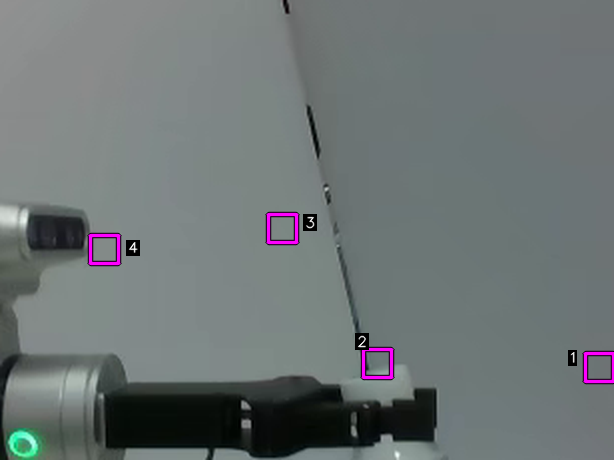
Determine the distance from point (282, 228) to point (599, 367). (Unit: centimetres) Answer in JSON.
{"result_cm": 33.2}
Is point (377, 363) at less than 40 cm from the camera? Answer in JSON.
{"result": false}
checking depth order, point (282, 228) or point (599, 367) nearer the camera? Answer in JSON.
{"result": "point (599, 367)"}
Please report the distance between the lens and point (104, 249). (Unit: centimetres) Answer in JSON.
{"result_cm": 93.8}
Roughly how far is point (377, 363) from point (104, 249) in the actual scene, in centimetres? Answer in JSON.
{"result_cm": 24.6}
